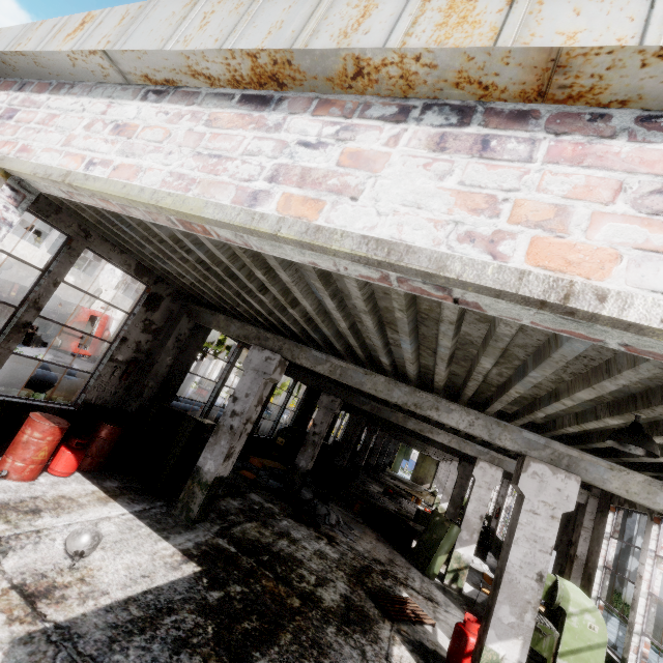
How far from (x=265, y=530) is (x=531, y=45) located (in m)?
9.50

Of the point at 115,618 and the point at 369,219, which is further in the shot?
the point at 115,618

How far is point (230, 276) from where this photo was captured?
5547mm

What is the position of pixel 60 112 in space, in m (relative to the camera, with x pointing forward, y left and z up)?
(2.87, 2.35, 1.90)

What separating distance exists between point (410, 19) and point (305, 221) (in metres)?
1.16

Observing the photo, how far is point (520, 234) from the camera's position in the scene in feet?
4.60

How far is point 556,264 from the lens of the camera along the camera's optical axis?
4.33ft

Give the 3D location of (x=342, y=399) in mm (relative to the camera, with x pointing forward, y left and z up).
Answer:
(13156, -432, -2693)

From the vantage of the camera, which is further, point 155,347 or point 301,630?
point 155,347

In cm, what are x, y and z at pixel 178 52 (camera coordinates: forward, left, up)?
(224, 103, 189)

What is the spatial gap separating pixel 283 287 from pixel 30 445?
17.1ft

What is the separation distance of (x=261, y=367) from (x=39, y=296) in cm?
430

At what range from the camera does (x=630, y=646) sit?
271 inches

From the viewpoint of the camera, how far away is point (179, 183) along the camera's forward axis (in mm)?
2107

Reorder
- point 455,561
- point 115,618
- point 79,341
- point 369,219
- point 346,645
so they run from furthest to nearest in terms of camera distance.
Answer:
1. point 79,341
2. point 455,561
3. point 346,645
4. point 115,618
5. point 369,219

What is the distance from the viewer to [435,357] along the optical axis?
17.0ft

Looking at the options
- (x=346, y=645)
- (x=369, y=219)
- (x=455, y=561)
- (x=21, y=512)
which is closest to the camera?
(x=369, y=219)

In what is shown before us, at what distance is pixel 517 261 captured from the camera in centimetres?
137

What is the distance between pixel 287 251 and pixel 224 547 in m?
6.90

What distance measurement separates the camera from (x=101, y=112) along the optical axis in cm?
269

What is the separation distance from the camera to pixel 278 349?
782 centimetres

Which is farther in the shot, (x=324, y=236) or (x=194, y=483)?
(x=194, y=483)

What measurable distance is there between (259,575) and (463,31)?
778cm
